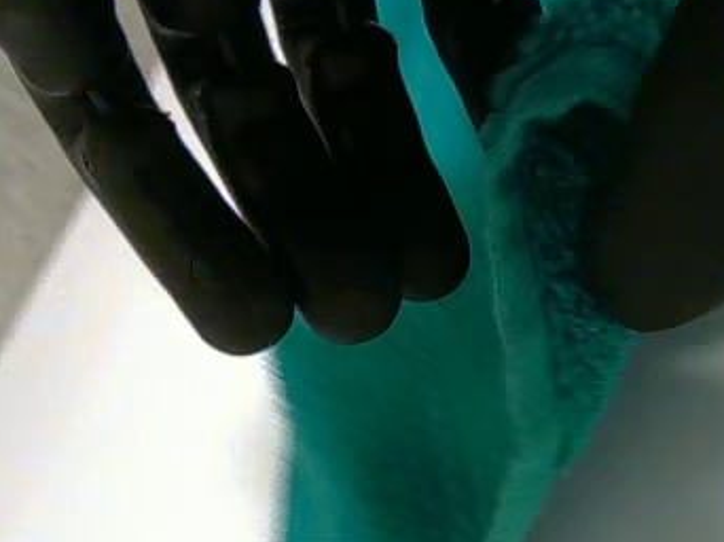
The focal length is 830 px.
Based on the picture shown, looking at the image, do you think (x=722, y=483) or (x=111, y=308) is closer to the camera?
(x=722, y=483)

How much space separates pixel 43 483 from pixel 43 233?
0.751 ft

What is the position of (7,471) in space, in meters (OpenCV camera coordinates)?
(-0.165, 0.094, 0.396)

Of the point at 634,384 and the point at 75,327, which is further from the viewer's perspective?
the point at 75,327

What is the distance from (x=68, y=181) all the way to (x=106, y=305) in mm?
171

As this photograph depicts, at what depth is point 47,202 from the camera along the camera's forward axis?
21.60 inches

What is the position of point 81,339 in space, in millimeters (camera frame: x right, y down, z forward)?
(-138, 35, 423)

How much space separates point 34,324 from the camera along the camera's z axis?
495 mm

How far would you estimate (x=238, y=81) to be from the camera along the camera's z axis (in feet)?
0.421

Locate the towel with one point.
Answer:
(420, 538)

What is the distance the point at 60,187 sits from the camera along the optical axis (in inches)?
21.85

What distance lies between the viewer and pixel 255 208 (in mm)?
130

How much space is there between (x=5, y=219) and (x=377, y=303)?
0.460 m

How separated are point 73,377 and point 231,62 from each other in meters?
0.307

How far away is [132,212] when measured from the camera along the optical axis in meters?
0.123

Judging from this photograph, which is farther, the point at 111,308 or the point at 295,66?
the point at 111,308

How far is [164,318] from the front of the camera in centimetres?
35.9

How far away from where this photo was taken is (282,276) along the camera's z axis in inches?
5.05
